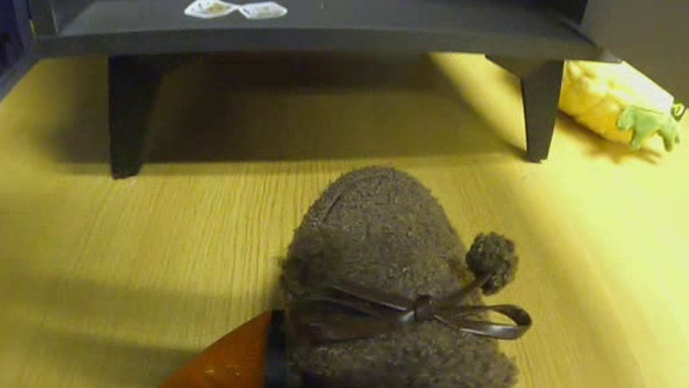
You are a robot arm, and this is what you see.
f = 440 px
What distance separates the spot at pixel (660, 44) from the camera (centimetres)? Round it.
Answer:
Its depth is about 19 cm.
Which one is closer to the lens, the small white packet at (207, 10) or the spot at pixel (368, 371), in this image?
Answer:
It's the spot at pixel (368, 371).
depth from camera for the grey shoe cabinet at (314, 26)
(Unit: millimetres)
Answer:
I'd say 215 mm.
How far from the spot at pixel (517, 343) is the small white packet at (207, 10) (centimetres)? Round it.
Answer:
My estimate is 28 cm.
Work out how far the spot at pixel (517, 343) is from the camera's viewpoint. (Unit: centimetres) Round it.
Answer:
Around 22 cm.
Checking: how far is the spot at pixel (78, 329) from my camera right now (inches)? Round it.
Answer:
I'd estimate 8 in.
